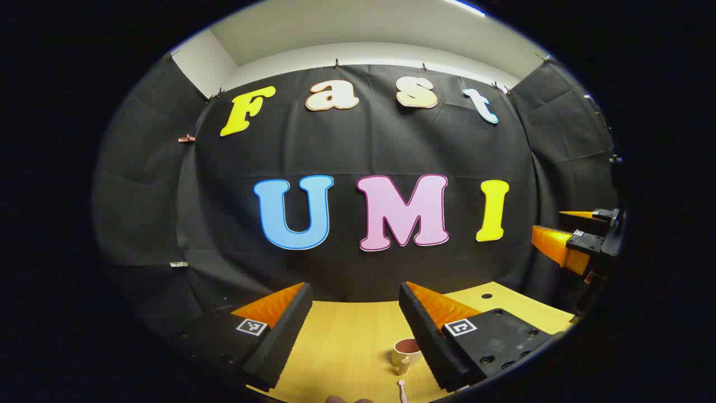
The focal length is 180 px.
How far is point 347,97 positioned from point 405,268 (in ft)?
2.772

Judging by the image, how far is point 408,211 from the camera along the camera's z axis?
24.98 inches

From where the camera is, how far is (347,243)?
0.650 m

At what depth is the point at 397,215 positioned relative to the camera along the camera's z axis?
2.089 feet

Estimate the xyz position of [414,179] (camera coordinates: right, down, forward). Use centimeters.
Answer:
(21.5, -11.2, 63.4)

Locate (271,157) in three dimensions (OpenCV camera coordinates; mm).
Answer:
(-349, -228, 644)

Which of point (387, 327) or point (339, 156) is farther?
point (339, 156)

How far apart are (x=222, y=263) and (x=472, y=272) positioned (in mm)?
1154

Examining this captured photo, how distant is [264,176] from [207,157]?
0.409 meters

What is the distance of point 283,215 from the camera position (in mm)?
644

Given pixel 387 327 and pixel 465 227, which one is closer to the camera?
pixel 387 327

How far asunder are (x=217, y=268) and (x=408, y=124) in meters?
1.120

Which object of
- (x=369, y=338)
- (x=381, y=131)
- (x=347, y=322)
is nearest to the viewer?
(x=369, y=338)

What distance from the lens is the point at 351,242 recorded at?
0.650 m

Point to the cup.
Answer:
(406, 354)

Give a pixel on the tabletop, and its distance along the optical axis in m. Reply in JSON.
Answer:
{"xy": [347, 341], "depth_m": 0.402}

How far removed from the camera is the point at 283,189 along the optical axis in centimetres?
64.3

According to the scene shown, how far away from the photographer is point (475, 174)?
59.8 centimetres

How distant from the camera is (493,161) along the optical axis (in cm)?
59.0
